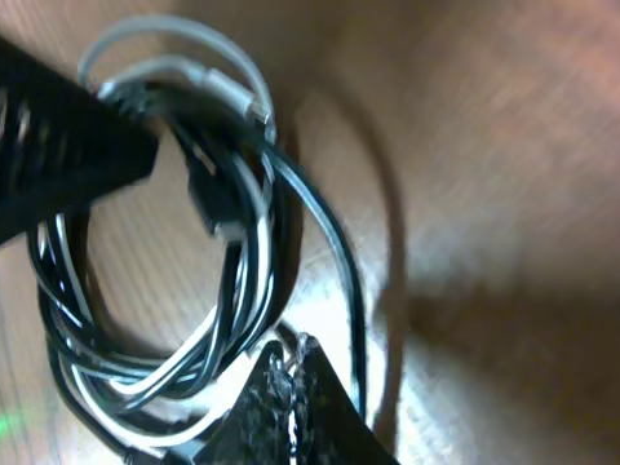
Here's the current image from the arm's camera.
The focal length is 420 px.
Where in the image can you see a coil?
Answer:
(x=233, y=264)
